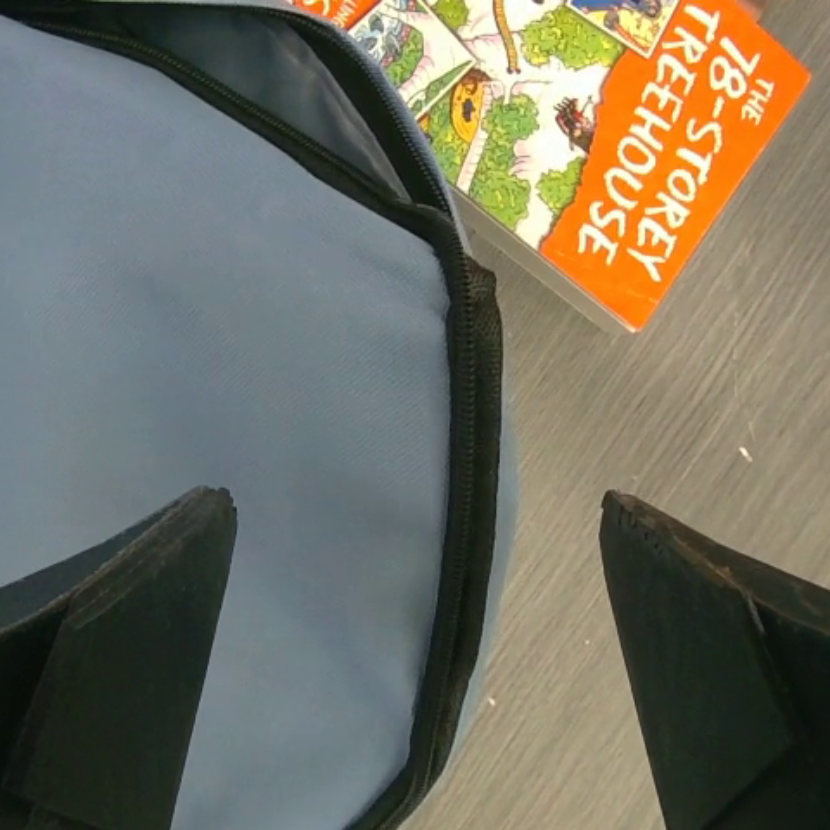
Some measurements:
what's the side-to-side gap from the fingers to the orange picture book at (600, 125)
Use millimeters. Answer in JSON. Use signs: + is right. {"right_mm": 69}
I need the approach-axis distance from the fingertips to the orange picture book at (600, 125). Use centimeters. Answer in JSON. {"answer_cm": 16.8}
